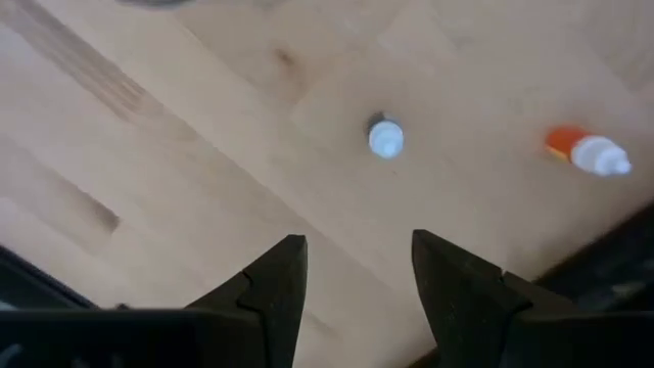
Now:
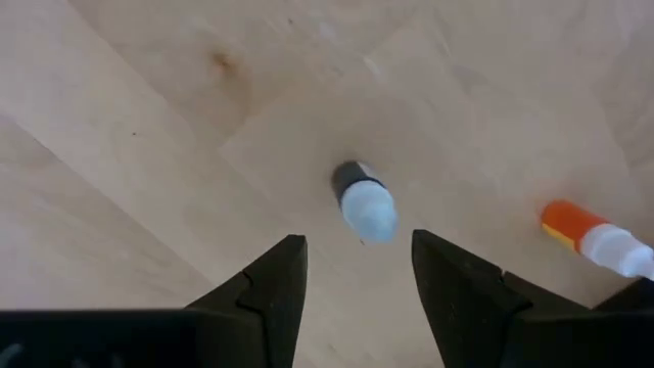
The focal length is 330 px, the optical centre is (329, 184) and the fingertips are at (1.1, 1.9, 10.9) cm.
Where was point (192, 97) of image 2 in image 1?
[267, 83]
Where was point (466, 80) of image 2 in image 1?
[459, 41]
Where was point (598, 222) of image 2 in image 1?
[584, 135]
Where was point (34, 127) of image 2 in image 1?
[182, 113]
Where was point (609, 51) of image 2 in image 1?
out of view
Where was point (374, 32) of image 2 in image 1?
[382, 19]
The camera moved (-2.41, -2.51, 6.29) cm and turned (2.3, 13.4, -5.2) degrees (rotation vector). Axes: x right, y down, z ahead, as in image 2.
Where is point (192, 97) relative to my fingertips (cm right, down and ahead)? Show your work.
Same point in image 1: (267, 83)
Lens distortion: small, but the shift is too small to rely on once the turn is undone
Depth by eye ≈ 12.7 cm
Right of the camera = (x - centre x) × depth / focal length = (192 - 329) × 12.7 / 330 = -5.3 cm
Down from the camera = (y - centre y) × depth / focal length = (97 - 184) × 12.7 / 330 = -3.3 cm
Offset = (right, down, depth) - fingertips = (-5.3, -3.3, 12.7) - (1.1, 1.9, 10.9) = (-6.4, -5.2, 1.8) cm
Between the fingers? no
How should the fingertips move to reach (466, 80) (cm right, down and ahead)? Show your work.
Same point in image 1: (459, 41)
Lens distortion: small
With the camera's turn undone = (459, 41) rotated by (-2.3, -13.4, 5.2) degrees = (385, 73)
Shift in x = 385 - 466 = -81 px
Pixels from centre = 385 - 329 = 56 px
Depth = (focal length × move right - pixels from centre × move ahead) / shift = (330 × (-2.41) - 56 × 6.29) / (-81) = (-795.3 - 352.24) / (-81) = -1147.54 / (-81) = 14.2 cm
Right of the camera = (x - centre x) × depth / focal length = (466 - 329) × 14.2 / 330 = 5.9 cm
Down from the camera = (y - centre y) × depth / focal length = (80 - 184) × 14.2 / 330 = -4.5 cm
Offset = (right, down, depth) - fingertips = (5.9, -4.5, 14.2) - (1.1, 1.9, 10.9) = (4.8, -6.4, 3.3) cm
Between the fingers? no
